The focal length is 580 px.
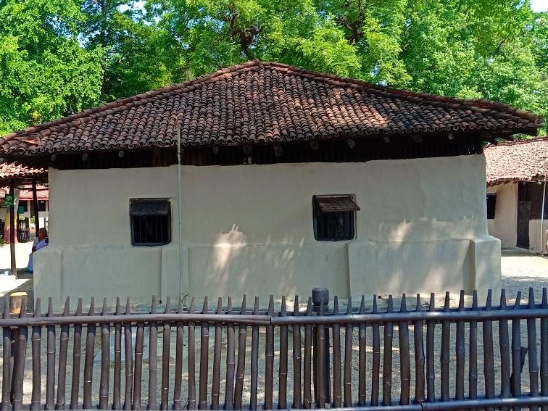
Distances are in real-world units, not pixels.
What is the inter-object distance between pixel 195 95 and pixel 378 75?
11035mm

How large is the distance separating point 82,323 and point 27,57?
2224 cm

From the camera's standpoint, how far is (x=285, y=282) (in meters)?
10.4

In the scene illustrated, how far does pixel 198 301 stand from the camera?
10.3 meters

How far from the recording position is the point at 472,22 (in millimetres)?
24208

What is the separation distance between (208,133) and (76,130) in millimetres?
2549

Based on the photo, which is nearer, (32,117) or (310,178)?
(310,178)

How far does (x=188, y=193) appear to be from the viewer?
33.7 feet

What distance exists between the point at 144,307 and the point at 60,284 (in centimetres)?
162

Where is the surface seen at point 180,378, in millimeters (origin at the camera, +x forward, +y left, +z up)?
(4327, 699, -1294)

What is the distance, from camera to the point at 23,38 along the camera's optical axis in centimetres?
2309

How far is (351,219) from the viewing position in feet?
34.9

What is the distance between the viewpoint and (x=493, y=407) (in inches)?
179

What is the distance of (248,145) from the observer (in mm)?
9764

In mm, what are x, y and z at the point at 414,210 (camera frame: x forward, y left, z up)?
(10616, -2473, -90)

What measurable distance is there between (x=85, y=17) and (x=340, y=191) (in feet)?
61.9

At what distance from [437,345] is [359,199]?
11.7ft

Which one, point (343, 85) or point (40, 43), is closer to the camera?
point (343, 85)

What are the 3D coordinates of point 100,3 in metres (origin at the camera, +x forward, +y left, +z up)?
(27.86, 8.48, 9.87)

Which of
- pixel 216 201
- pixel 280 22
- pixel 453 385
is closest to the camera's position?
pixel 453 385

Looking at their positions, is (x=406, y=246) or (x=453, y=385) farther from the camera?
(x=406, y=246)

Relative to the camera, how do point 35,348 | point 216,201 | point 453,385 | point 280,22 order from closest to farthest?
point 35,348 → point 453,385 → point 216,201 → point 280,22

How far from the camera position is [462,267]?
10.6 metres
